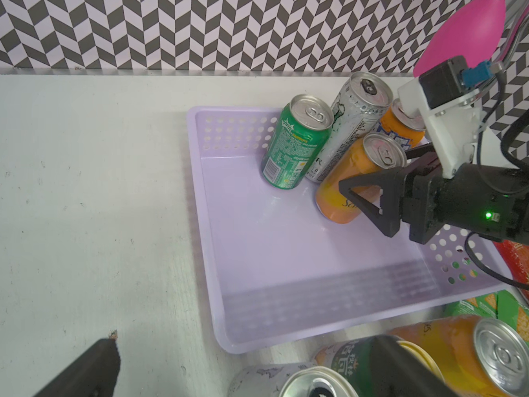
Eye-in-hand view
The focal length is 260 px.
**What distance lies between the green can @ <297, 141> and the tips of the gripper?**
253 mm

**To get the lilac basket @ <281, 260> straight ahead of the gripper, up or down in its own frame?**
down

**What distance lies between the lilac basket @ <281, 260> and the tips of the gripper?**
254 mm

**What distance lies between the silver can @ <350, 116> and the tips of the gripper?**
286 mm

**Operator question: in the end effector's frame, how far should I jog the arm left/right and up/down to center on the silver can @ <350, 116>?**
139 mm to the right / 24 mm up

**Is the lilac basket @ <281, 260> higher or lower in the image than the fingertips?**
higher

